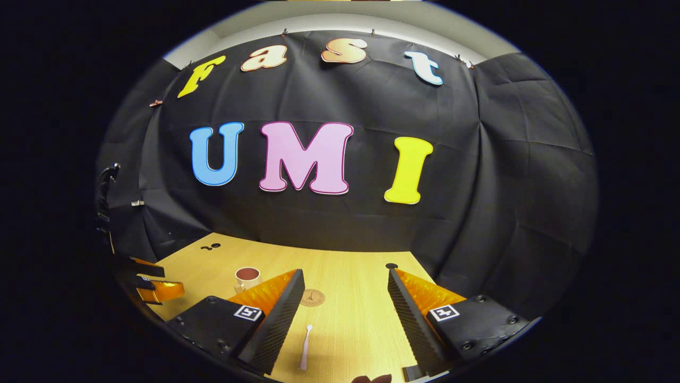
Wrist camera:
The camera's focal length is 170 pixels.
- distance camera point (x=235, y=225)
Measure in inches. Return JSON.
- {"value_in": 23.8}
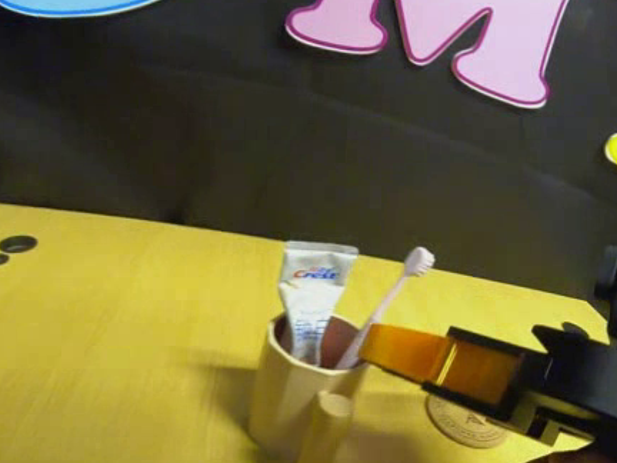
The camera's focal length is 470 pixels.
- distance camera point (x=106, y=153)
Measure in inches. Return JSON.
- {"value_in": 21.8}
